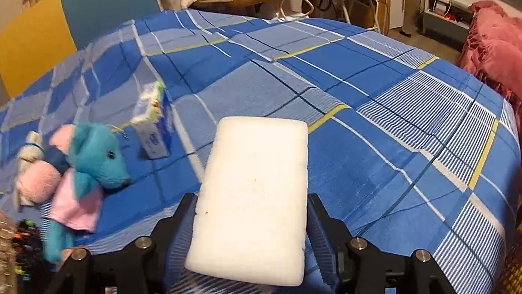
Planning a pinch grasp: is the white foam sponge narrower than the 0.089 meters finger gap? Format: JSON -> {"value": true}
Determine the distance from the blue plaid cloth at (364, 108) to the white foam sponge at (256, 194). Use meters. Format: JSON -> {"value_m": 0.182}
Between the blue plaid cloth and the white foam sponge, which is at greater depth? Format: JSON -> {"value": "blue plaid cloth"}
